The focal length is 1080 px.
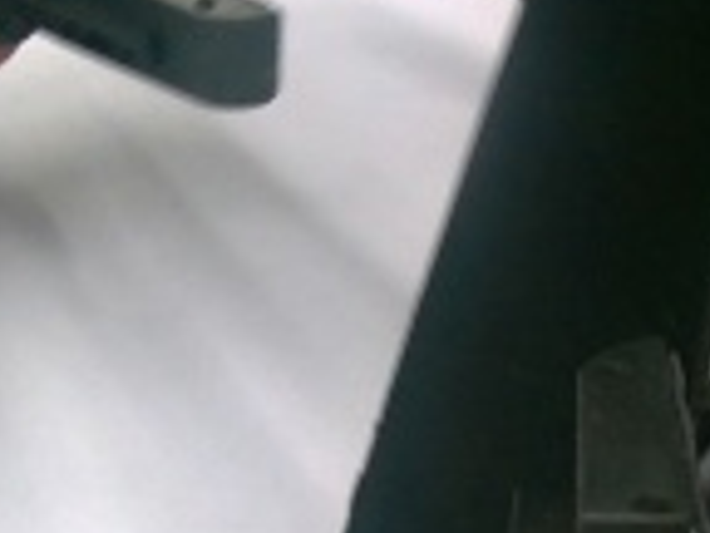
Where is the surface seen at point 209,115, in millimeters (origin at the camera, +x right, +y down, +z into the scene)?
(-40, -44, 338)

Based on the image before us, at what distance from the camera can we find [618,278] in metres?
0.116

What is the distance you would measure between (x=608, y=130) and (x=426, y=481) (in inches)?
1.99

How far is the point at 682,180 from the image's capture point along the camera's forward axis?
0.402 feet

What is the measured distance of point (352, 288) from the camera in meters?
0.261

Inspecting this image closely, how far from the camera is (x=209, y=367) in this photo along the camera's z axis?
0.837 ft

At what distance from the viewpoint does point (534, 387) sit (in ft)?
0.406

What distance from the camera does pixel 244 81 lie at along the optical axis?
0.680 feet

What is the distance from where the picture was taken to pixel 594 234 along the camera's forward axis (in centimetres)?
12.2

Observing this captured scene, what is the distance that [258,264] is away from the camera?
0.279 meters

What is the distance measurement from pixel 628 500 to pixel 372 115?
24.9 centimetres

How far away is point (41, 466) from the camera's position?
24.8cm

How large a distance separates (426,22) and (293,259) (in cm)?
10.9

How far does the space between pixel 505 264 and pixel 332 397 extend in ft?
0.377

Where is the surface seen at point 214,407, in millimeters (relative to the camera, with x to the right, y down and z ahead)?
(-29, 31, 246)

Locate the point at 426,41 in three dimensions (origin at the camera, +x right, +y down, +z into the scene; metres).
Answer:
(0.023, -0.068, 0.337)
